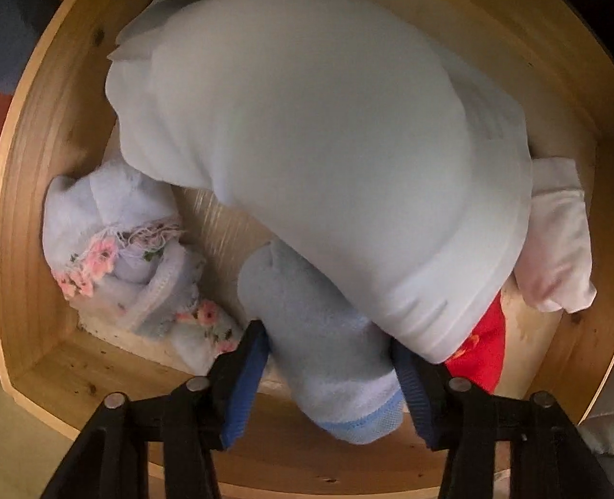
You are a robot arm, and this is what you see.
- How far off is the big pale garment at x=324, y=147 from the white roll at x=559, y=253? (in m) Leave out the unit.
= 0.148
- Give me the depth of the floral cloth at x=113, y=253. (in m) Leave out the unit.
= 0.087
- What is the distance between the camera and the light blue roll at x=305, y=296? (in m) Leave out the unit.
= 0.100
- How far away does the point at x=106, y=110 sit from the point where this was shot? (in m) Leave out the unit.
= 0.104
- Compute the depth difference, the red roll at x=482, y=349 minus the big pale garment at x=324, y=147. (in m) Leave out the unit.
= 0.055
